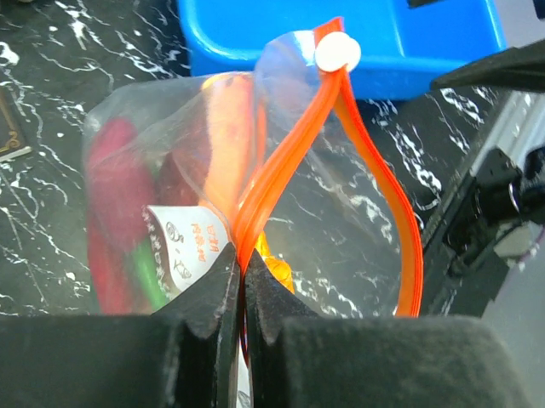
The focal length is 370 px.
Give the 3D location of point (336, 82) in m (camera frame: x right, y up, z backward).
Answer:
(0.025, 0.048, -0.147)

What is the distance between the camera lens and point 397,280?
18.96 inches

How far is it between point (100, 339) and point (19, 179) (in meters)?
0.390

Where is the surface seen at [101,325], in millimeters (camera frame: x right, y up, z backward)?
(-16, -11, -33)

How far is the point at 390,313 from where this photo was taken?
467 mm

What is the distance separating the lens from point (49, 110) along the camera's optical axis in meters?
0.368

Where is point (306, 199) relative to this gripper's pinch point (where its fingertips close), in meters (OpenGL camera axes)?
(0.054, 0.026, -0.310)

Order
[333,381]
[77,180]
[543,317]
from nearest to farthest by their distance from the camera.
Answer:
[333,381], [77,180], [543,317]

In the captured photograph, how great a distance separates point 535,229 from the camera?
0.596 meters

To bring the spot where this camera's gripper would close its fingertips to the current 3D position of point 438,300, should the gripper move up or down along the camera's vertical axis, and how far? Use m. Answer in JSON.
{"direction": "down", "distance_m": 0.108}

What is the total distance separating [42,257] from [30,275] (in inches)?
0.78

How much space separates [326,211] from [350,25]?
0.288 metres

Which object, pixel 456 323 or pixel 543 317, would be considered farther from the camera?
pixel 543 317

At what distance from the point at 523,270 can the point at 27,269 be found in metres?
0.649

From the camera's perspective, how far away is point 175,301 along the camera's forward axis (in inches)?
3.49

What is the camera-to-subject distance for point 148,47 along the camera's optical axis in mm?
425

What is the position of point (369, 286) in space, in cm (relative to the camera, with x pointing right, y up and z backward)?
(11.9, -10.2, -46.4)

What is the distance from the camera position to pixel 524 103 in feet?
2.172

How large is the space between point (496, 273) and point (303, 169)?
328mm

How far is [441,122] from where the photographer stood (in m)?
0.576

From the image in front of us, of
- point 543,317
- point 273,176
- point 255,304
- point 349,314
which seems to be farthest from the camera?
point 543,317

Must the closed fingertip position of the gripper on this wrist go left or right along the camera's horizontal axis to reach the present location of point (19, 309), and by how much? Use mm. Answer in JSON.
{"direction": "left", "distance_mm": 220}

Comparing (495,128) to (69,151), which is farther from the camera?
(495,128)

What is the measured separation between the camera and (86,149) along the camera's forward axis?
365 millimetres

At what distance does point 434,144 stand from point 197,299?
21.61 inches

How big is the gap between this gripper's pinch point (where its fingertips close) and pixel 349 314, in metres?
0.333

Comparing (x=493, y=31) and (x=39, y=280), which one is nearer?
(x=39, y=280)
